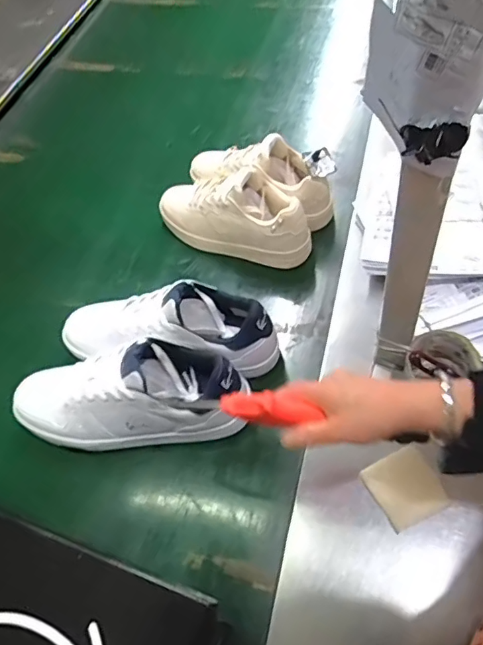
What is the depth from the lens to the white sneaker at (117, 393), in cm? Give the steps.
Edges: (12, 406), (249, 384)
True size parallel to the image plane ≈ 28.4 cm
Apparent size = sqrt((249 - 12)^2 + (406 - 384)^2) = 238 px
Focal length ≈ 510 px
Depth = focal length * true size / apparent size = 510 * 28.4 / 238 = 60.9 cm
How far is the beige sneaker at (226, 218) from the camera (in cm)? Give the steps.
Edges: (158, 203), (312, 240)
True size parallel to the image plane ≈ 24.5 cm
Apparent size = sqrt((312 - 158)^2 + (240 - 203)^2) = 158 px
Depth = focal length * true size / apparent size = 510 * 24.5 / 158 = 79.1 cm
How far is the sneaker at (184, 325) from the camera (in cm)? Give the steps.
Edges: (65, 320), (279, 343)
True size parallel to the image plane ≈ 28.2 cm
Apparent size = sqrt((279 - 65)^2 + (343 - 320)^2) = 215 px
Depth = focal length * true size / apparent size = 510 * 28.2 / 215 = 66.9 cm
